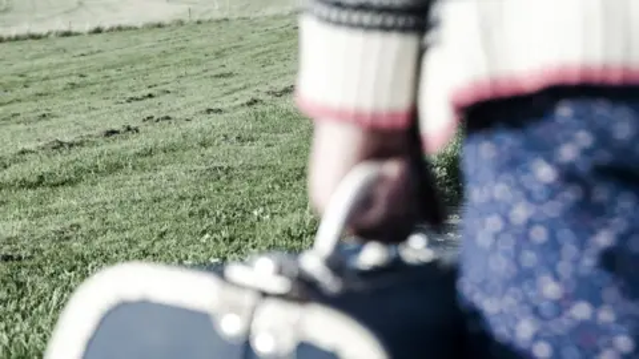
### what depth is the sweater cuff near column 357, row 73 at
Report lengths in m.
1.65 m

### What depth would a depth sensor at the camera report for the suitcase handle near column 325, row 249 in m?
1.66 m

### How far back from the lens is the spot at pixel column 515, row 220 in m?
1.60 m

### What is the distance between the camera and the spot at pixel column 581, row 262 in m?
1.58 m

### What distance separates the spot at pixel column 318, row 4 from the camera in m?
1.66 m

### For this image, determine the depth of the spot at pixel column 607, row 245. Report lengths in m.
1.58 m

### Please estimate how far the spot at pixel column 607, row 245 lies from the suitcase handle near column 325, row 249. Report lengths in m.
0.24 m

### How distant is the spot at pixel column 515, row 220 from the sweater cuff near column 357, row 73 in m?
0.18 m

